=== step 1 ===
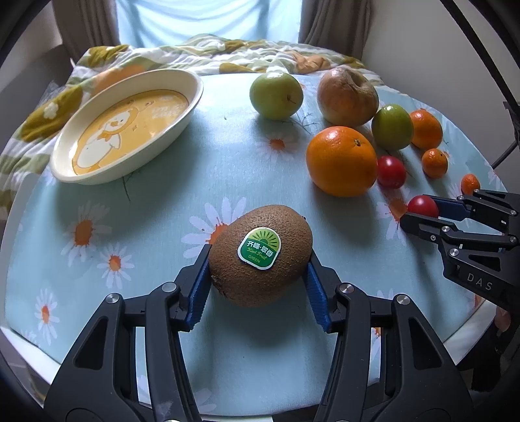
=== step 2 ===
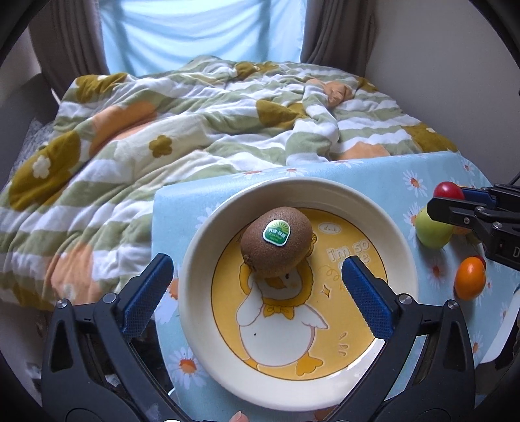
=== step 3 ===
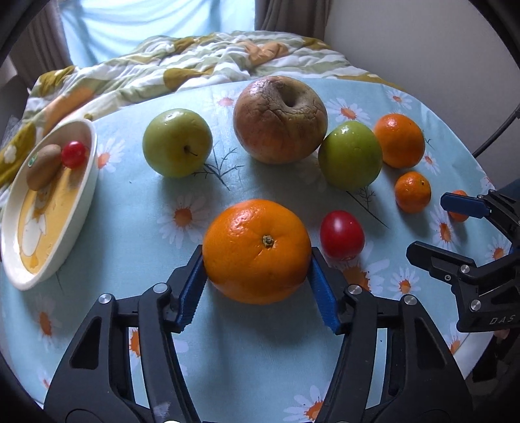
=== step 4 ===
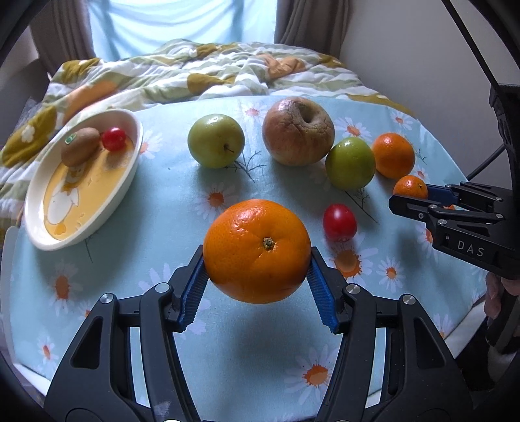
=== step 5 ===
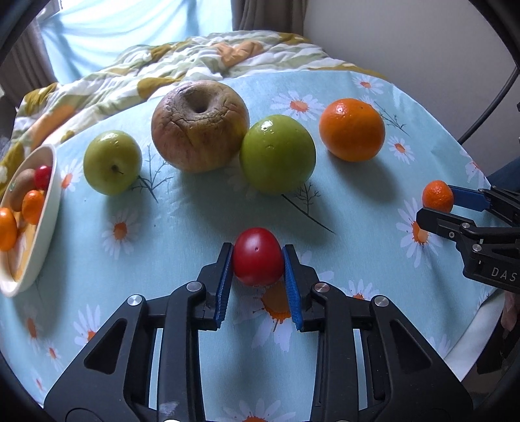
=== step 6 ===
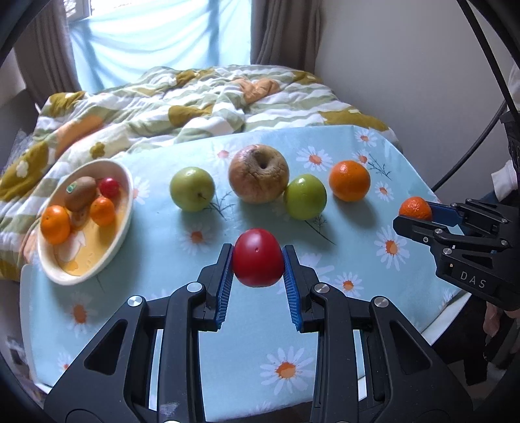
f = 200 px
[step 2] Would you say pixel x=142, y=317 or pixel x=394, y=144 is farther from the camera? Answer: pixel x=394, y=144
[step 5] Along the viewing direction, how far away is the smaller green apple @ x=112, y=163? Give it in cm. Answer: 11.8
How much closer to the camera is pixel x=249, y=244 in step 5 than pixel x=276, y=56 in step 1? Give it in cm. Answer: 53.6
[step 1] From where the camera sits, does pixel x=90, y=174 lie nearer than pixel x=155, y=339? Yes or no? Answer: No.
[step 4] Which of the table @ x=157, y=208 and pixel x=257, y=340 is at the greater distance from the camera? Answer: table @ x=157, y=208
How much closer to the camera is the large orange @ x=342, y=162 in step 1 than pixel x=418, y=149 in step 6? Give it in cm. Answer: 49.1
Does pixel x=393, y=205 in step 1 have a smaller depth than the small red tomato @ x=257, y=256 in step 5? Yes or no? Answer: No.
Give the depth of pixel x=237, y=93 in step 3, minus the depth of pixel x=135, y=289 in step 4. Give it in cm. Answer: 8.7
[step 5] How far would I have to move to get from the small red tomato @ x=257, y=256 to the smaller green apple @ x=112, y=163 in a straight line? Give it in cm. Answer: 12.3
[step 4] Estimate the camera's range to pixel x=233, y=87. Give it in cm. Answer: 49.0
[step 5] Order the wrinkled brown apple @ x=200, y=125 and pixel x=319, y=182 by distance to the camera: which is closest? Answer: wrinkled brown apple @ x=200, y=125
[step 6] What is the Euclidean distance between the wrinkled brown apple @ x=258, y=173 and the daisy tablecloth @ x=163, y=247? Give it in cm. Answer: 14.0
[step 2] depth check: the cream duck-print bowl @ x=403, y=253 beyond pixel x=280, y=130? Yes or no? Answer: No.
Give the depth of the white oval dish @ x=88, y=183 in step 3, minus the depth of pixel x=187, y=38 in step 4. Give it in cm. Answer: -86.6
